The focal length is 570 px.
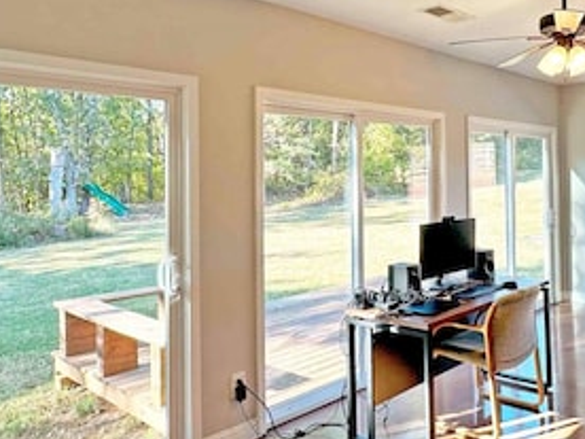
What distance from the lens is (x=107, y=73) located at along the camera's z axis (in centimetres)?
305

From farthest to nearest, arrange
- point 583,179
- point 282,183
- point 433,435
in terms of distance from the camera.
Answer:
point 583,179, point 282,183, point 433,435

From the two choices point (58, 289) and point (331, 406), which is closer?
point (58, 289)

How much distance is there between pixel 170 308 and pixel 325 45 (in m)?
1.95

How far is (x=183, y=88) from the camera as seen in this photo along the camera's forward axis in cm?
331

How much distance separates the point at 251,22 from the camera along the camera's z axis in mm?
3562

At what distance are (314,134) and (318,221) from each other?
606mm

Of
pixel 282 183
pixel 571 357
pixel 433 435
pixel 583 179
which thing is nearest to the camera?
pixel 433 435

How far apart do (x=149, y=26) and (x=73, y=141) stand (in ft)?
2.29

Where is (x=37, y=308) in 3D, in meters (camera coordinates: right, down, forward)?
(-1.13, 0.39, 3.07)

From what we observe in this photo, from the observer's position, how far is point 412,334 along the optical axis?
360 cm

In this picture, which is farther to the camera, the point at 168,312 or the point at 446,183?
the point at 446,183

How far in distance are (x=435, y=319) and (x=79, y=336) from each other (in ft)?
5.94

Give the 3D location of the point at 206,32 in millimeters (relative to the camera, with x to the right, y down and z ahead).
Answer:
(-455, -1078, 3391)

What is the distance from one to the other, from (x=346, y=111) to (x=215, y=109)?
1.05m

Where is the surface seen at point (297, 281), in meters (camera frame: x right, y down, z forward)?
(0.08, 0.40, 4.00)

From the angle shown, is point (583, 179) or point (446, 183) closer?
point (446, 183)

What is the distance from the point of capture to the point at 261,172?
3.66m

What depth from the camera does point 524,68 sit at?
17.8 ft

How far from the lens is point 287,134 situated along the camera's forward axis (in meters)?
3.86

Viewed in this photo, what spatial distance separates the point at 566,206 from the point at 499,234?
140 cm

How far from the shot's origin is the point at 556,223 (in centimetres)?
628

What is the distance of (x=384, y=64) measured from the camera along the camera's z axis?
14.2 feet
